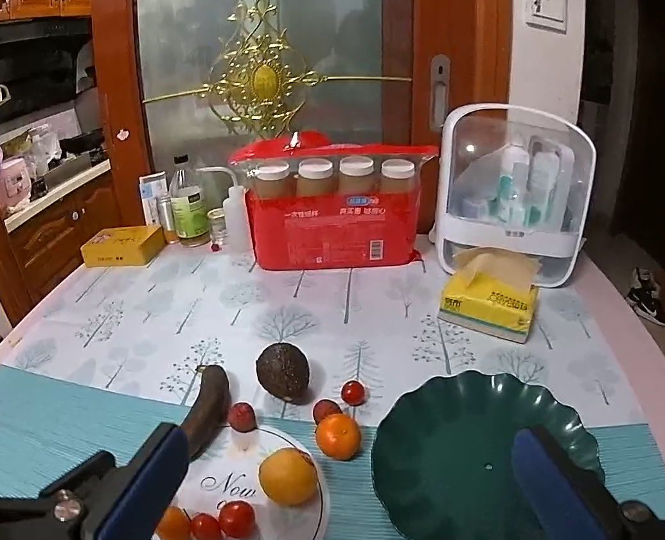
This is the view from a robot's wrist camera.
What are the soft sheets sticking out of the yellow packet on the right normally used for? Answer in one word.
Wiping

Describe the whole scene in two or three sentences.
A table with a tree-patterned cover stands in a home, with fruit and dishes near the front and packaged household items toward the back. Two dark gripper fingers reach in from the bottom corners. Behind the table are a wood-framed glass door with gold decoration and part of a kitchen on the left.

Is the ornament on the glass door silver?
No, it's gold.

I want the depth gap: how far behind the green plate @ (484, 468) is the banana @ (206, 413)?
The gap is 5.1 cm.

Based on this photo, what's the distance between the green plate @ (484, 468) and the banana @ (206, 413)?
My estimate is 29.4 cm.

